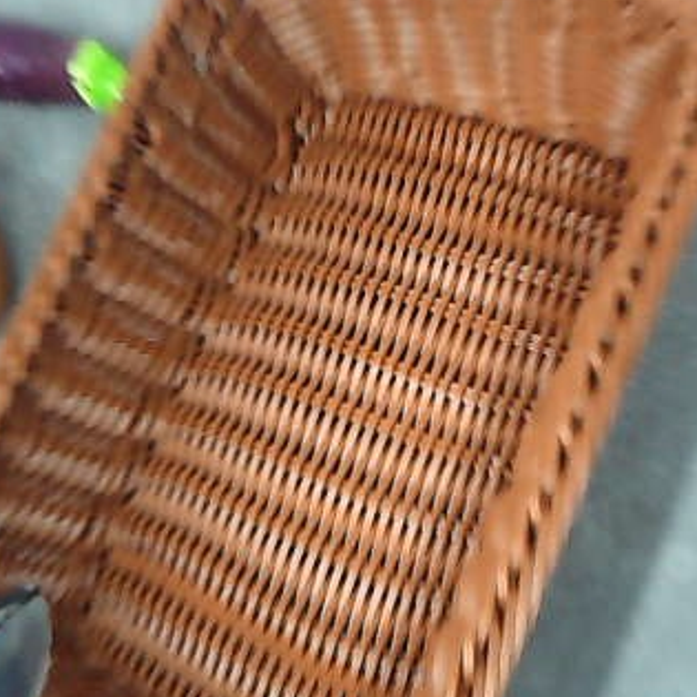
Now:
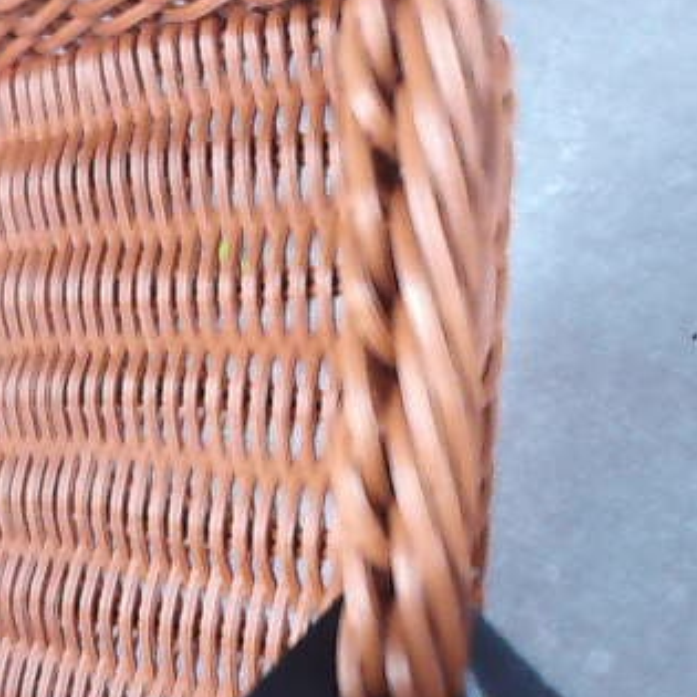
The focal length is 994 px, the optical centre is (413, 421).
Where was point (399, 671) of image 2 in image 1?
moved
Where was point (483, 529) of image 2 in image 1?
moved
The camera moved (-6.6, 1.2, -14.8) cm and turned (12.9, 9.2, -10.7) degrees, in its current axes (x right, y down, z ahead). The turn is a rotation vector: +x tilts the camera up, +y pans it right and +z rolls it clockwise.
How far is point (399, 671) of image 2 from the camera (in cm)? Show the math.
Same point in image 1: it moved, so can't triangulate
Estimated depth ≈ 9.9 cm
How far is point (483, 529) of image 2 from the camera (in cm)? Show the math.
Same point in image 1: it moved, so can't triangulate
Estimated depth ≈ 10.9 cm
